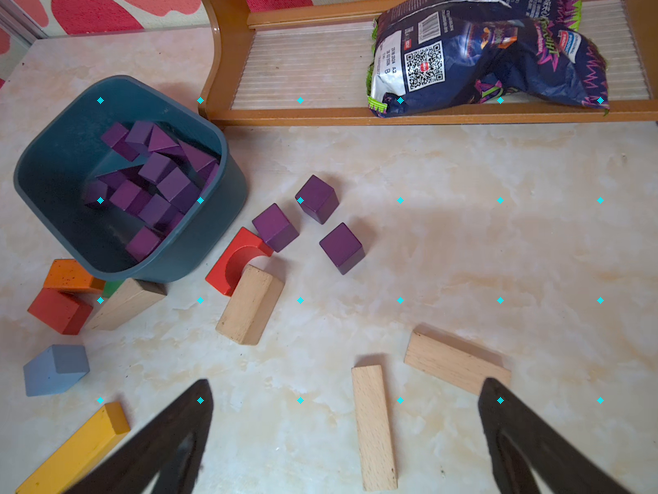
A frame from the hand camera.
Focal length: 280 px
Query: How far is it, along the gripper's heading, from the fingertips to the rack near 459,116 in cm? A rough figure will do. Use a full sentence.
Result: Depth-wise, along the approach, the rack near 459,116 lies in front of the fingers by 24cm.
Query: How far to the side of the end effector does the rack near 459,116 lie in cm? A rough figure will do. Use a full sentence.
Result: To line the gripper up with the rack near 459,116, it needs to move 12cm right.
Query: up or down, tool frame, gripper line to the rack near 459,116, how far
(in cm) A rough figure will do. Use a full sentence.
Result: The TCP, moving up or down in the tool frame to center on the rack near 459,116, needs to go 7cm up.
